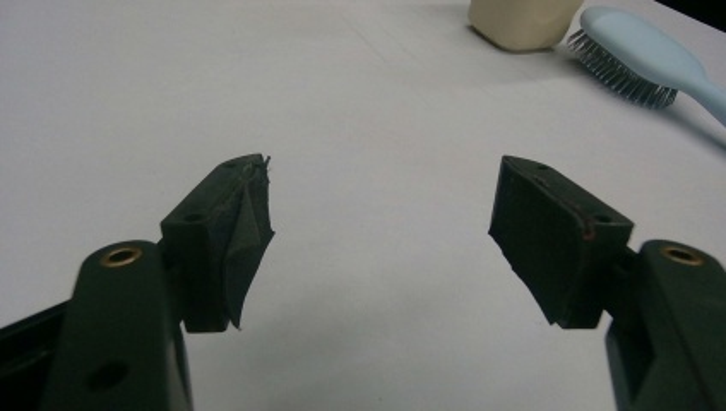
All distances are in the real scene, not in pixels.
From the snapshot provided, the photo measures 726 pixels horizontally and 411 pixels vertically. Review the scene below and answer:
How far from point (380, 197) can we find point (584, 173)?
142 mm

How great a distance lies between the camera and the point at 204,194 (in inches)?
3.26

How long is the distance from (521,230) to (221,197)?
7.5 centimetres

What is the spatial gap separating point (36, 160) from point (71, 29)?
156 mm

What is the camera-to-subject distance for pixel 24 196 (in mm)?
168

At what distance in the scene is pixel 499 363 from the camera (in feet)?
0.48

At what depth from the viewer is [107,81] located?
9.40 inches

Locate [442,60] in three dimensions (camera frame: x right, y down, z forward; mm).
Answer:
(70, -129, 330)

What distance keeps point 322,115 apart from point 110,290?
19.9 centimetres

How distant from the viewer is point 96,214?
166 mm

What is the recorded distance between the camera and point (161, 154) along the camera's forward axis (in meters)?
0.20

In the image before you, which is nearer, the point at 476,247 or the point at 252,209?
the point at 252,209

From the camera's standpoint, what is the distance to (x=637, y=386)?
6.5cm

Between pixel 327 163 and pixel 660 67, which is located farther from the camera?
pixel 660 67

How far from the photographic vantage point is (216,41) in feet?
0.97

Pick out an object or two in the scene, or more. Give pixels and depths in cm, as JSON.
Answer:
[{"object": "cup", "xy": [521, 21], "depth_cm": 33.4}, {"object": "brush", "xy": [649, 55], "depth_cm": 30.5}]

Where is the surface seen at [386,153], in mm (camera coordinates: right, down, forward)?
(14, -32, 227)
